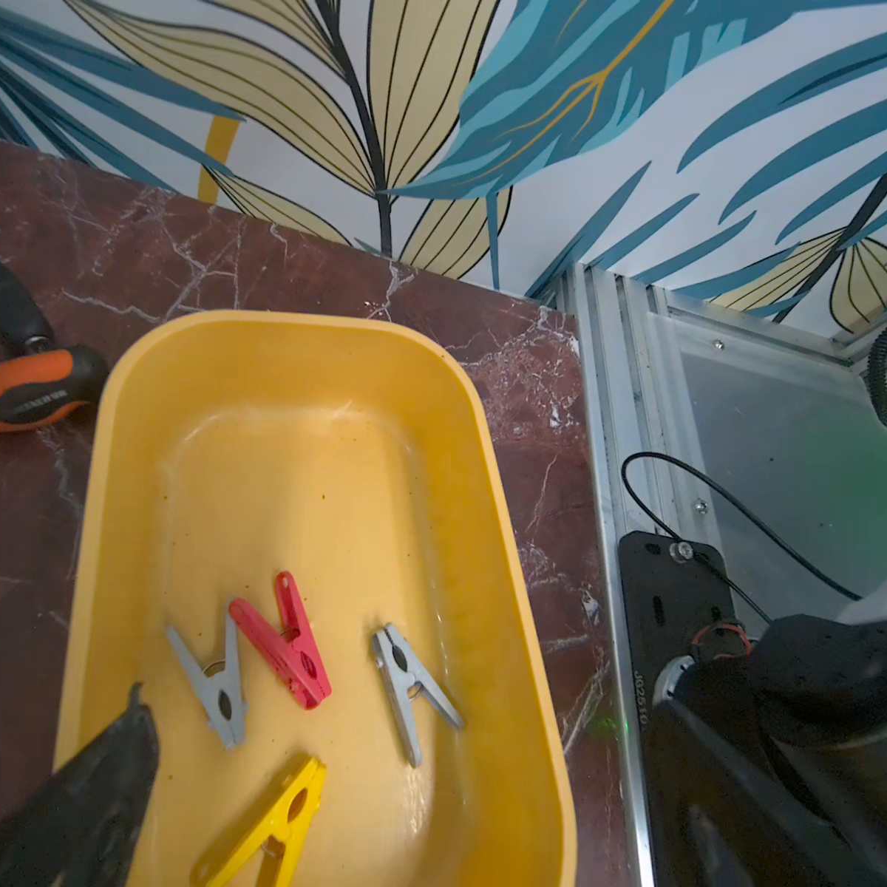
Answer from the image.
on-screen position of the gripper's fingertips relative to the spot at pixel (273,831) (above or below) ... Above.
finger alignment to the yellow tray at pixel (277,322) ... 5.8 cm left and 2.9 cm up.
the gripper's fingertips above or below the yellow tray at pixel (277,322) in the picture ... Below.
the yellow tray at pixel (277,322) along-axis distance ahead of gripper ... 16.9 cm.
